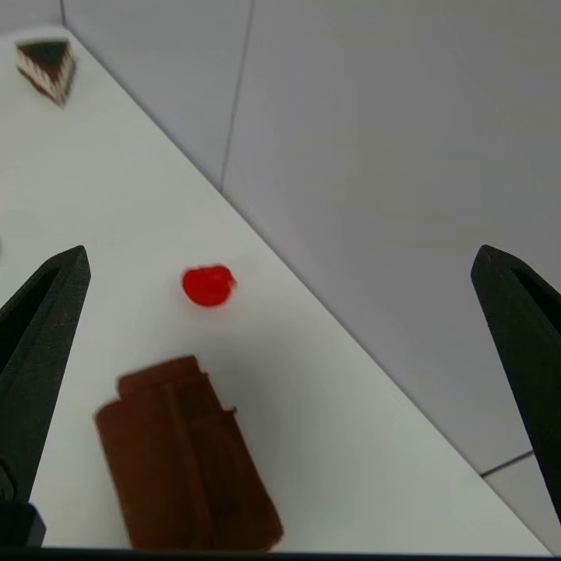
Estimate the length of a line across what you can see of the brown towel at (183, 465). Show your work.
True span ≈ 10.1 cm
Endpoints: (115, 487), (246, 446)
Apparent span = √((246 − 115)² + (487 − 446)²) = 137 px
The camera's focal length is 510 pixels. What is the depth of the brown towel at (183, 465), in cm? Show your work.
Distance from the camera = focal length × true span / apparent span = 510 × 10.1 / 137 = 37.6 cm
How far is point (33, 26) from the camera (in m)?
0.752
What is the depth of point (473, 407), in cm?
42.2
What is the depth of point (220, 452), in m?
0.384
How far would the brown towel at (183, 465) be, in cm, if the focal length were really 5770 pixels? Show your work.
Distance from the camera = focal length × true span / apparent span = 5770 × 10.1 / 137 = 425.4 cm
